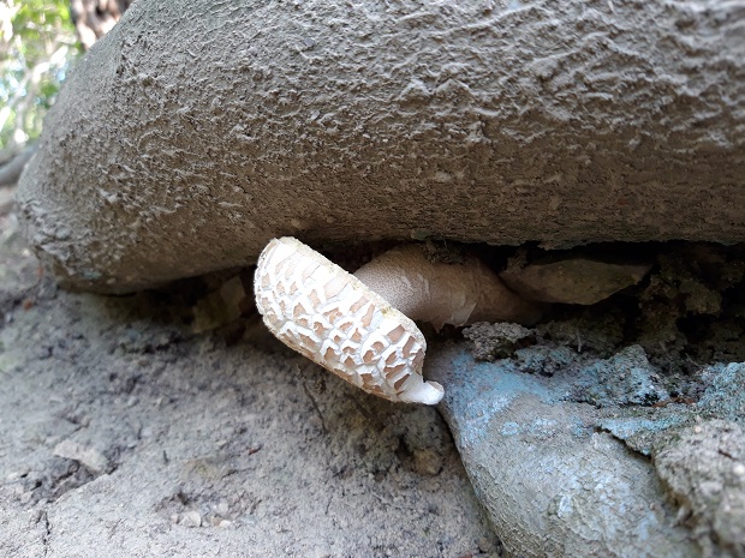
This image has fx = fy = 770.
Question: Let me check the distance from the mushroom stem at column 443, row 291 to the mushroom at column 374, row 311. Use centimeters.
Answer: 5.2cm

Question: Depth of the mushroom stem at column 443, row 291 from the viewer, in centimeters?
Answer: 31.1cm

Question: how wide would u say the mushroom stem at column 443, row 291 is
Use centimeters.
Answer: 2.6cm

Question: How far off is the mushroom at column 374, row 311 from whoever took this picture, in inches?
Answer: 10.6in

